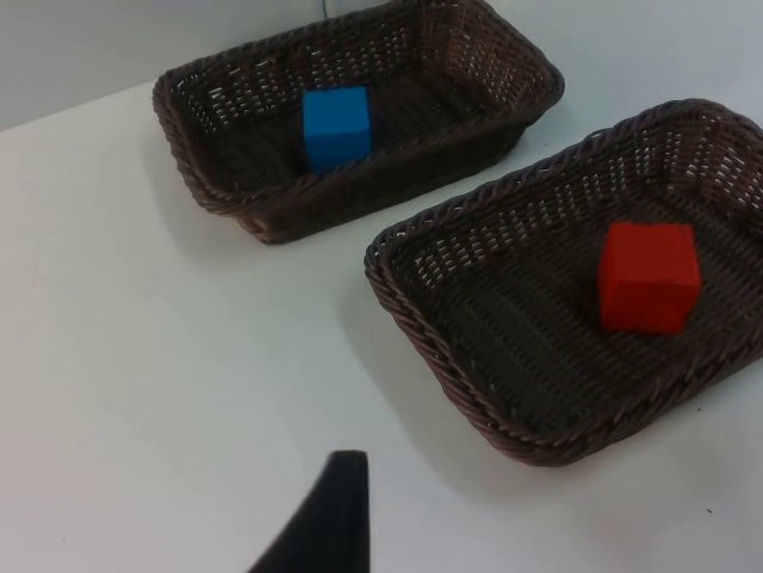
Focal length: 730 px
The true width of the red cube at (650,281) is 0.062 meters.
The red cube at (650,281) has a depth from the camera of 0.433 meters.
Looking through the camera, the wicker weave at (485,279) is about 0.508 meters away.
